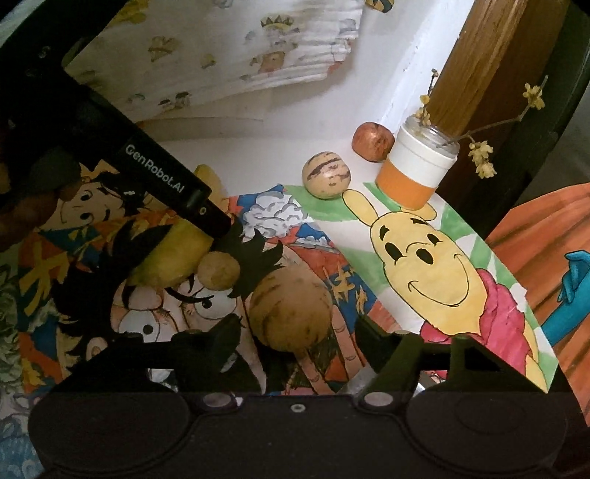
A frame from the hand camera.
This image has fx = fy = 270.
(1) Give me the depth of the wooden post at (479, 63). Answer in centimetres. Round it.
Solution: Approx. 26 cm
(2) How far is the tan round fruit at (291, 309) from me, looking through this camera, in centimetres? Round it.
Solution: Approx. 15 cm
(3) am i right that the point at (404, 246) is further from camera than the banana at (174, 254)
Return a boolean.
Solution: True
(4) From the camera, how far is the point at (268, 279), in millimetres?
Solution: Approx. 160 mm
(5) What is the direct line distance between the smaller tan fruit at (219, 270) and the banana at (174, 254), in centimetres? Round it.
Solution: Approx. 3 cm
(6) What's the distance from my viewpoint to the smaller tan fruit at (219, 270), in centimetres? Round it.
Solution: Approx. 18 cm
